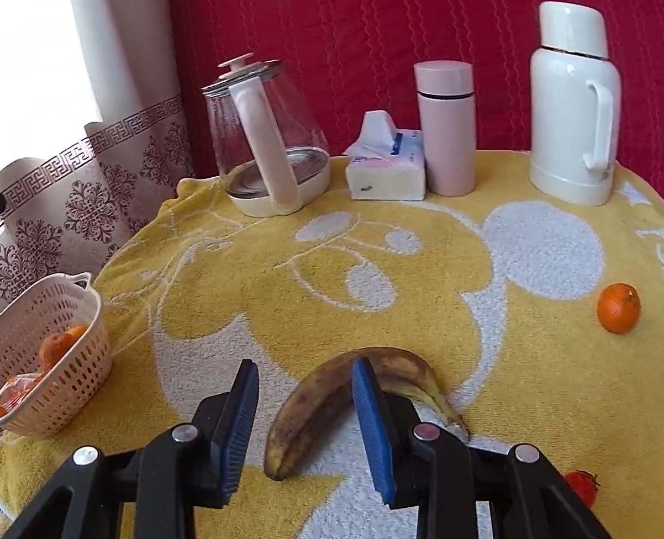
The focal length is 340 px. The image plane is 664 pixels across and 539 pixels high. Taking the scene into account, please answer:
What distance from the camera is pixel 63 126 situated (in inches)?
18.84

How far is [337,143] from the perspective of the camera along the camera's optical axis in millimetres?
790

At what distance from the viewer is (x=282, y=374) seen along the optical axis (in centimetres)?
23.8

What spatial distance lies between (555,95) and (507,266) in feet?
0.729

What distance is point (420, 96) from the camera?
0.337 meters

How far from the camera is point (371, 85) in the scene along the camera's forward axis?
696 mm

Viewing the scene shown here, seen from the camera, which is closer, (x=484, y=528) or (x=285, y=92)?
(x=484, y=528)

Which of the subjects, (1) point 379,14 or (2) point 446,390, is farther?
(1) point 379,14

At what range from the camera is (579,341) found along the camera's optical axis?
201mm

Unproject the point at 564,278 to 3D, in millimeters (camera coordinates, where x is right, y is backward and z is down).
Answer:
(206, -250, 6)

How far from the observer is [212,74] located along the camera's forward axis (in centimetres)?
78.5

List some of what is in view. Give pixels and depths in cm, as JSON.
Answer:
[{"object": "towel-covered tabletop", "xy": [502, 260], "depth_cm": 28.0}, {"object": "browned banana", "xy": [309, 415], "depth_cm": 18.3}]

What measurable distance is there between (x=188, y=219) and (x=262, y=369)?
1.020ft

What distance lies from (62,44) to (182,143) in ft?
1.570

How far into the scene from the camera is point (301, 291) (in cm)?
30.3

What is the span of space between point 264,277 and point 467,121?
27.7 cm

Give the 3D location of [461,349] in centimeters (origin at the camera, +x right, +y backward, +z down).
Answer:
(9.3, -22.5, 5.6)

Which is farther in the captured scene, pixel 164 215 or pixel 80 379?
pixel 164 215
